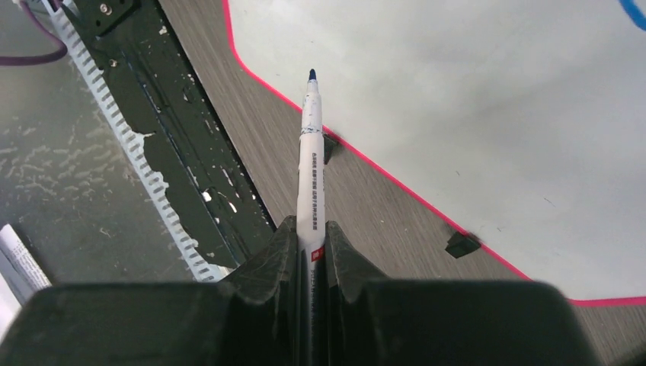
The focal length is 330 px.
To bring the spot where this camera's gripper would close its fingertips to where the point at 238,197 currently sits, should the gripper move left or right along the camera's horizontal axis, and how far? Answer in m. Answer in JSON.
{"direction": "left", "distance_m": 0.085}

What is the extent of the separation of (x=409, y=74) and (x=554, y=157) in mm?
90

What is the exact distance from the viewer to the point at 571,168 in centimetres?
17.0

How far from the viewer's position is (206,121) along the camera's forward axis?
1.149 ft

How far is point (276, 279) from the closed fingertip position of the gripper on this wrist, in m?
0.07

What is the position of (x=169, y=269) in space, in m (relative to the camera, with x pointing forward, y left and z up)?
(0.411, 0.187, -0.103)

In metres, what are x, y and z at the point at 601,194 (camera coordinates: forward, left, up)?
(0.171, -0.148, -0.004)

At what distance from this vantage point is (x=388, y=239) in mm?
325

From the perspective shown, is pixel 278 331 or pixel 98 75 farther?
pixel 98 75

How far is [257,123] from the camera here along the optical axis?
1.097ft

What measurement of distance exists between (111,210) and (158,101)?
16.0 cm

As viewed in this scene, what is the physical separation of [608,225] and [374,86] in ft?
0.51

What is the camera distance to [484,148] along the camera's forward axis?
197 millimetres

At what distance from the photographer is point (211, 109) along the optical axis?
34.7 cm

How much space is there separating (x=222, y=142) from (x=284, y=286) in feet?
0.97

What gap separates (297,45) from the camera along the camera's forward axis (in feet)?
0.77

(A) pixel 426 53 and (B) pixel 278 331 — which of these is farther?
(A) pixel 426 53

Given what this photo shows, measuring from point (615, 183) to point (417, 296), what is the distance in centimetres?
18.7

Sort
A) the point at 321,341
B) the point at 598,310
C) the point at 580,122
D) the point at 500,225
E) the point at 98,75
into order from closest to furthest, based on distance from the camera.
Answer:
the point at 321,341, the point at 580,122, the point at 500,225, the point at 598,310, the point at 98,75

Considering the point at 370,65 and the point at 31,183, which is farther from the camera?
the point at 31,183

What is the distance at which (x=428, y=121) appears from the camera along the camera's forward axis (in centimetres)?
21.1

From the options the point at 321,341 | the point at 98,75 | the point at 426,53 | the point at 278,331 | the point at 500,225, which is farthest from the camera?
the point at 98,75

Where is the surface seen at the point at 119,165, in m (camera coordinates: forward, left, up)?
(0.393, 0.240, 0.025)

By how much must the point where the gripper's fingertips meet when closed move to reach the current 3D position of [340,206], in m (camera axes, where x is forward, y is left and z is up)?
(0.181, -0.025, -0.001)

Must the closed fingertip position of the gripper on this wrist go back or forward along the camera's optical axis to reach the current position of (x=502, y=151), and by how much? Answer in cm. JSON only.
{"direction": "forward", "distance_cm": 4.2}

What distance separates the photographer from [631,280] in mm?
198

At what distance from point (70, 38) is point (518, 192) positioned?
1.548 ft
